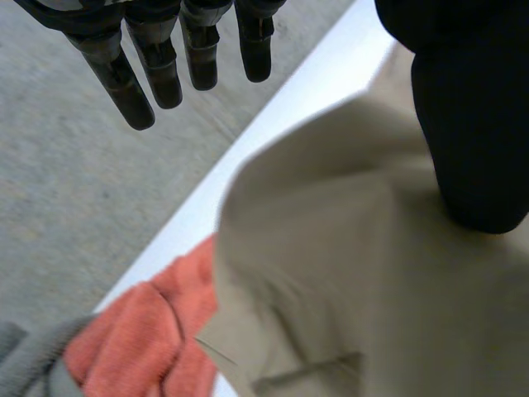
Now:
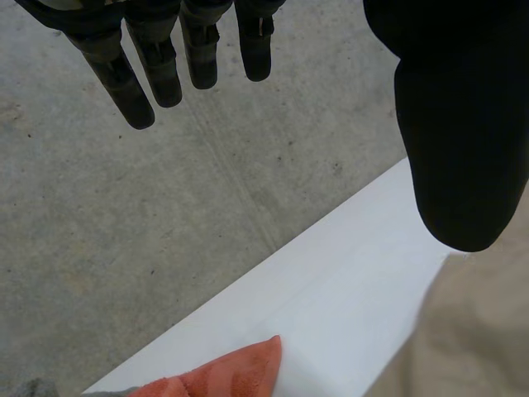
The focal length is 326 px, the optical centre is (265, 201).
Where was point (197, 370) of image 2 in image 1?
[165, 270]
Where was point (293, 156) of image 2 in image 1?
[225, 25]
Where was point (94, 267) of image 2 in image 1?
[36, 206]
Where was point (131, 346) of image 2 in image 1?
[112, 275]
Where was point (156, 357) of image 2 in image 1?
[138, 276]
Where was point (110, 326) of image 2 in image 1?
[81, 261]
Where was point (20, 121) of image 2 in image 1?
out of view
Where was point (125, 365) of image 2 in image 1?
[112, 293]
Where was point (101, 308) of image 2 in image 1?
[63, 246]
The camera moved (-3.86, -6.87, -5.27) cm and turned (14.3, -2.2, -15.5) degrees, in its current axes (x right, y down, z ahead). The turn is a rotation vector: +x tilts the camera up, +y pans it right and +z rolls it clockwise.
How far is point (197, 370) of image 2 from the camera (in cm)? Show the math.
Same point in image 1: (165, 270)
Lens distortion: small
Without the rotation = (165, 270) rotated by (-14.3, 2.2, 15.5) degrees = (144, 328)
Shift in x = 144 − 197 = -53 px
Pixels from centre = 144 − 265 = -121 px
Depth = (focal length × move right − pixels from centre × move ahead) / shift = (326 × (-3.86) − (-121) × (-5.27)) / (-53) = (-1258.36 − 637.67) / (-53) = -1896.03 / (-53) = 35.8 cm
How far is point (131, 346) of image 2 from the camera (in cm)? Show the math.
Same point in image 1: (112, 275)
Lens distortion: small
Without the rotation = (112, 275) rotated by (-14.3, 2.2, 15.5) degrees = (90, 318)
Shift in x = 90 − 131 = -41 px
Pixels from centre = 90 − 265 = -175 px
Depth = (focal length × move right − pixels from centre × move ahead) / shift = (326 × (-3.86) − (-175) × (-5.27)) / (-41) = (-1258.36 − 922.25) / (-41) = -2180.61 / (-41) = 53.2 cm
